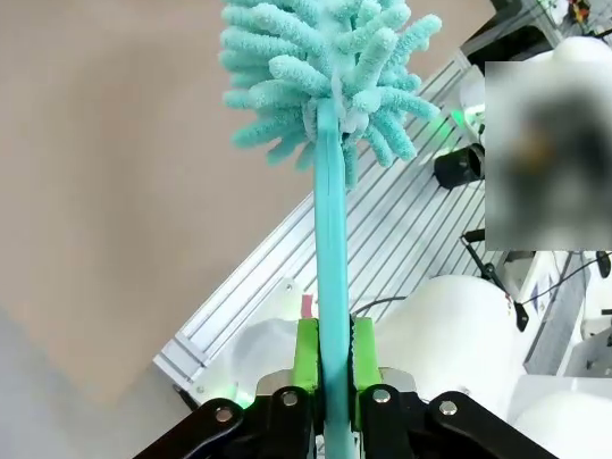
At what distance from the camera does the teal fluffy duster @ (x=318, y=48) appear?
4.9 in
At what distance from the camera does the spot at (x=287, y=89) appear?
5.1 in
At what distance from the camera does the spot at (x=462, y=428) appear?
3.4 in
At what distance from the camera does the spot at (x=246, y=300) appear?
24.9 in
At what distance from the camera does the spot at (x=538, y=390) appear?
22.7 in
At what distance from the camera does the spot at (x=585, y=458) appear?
8.4 in
